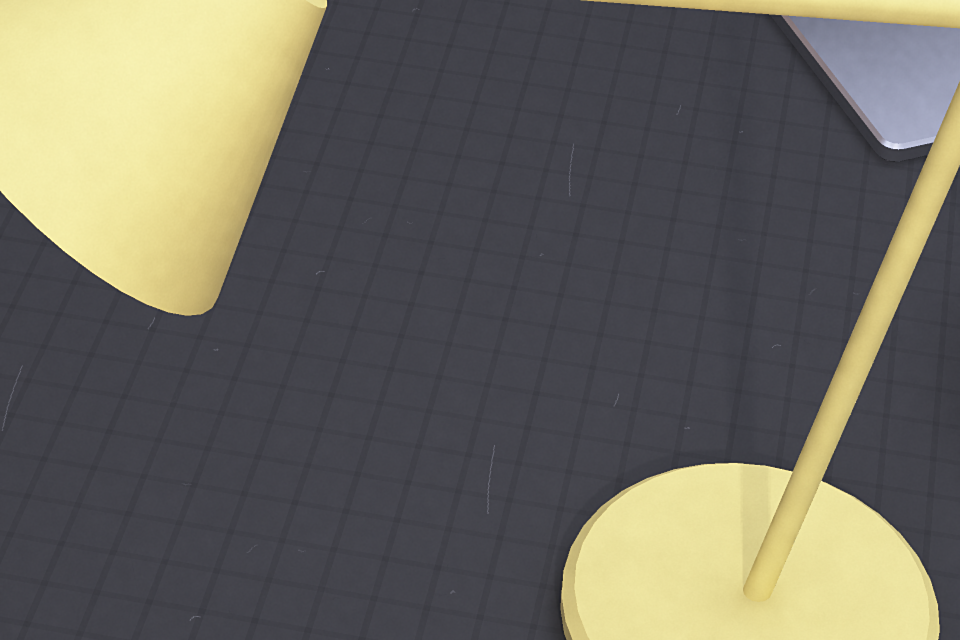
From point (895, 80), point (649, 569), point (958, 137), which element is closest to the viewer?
point (958, 137)

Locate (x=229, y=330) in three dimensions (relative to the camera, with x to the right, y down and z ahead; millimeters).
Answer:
(-118, 5, 1144)

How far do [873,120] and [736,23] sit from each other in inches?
4.58

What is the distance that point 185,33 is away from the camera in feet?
2.265

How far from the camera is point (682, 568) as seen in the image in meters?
1.024

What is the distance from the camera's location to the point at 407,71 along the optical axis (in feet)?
4.252

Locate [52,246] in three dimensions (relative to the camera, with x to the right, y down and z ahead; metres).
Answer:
(-0.208, -0.036, 1.182)

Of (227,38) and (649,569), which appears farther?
(649,569)

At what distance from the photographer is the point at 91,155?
2.244 feet

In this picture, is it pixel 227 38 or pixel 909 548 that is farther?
pixel 909 548

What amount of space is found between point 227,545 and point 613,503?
0.548ft

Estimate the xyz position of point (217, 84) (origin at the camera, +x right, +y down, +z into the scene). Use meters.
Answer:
(-0.075, -0.067, 0.695)

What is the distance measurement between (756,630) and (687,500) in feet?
0.248

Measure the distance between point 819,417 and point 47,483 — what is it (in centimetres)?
34.4

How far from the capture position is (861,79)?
1.288 m

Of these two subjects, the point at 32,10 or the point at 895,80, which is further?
the point at 895,80

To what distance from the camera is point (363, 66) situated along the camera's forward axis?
4.257ft

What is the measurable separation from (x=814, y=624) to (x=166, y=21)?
44.1 cm

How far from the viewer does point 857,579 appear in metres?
1.024

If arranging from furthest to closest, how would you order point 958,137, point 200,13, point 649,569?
point 649,569, point 958,137, point 200,13

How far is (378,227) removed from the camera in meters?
1.203

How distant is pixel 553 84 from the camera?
129.3 centimetres

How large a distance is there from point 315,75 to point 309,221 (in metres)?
0.118
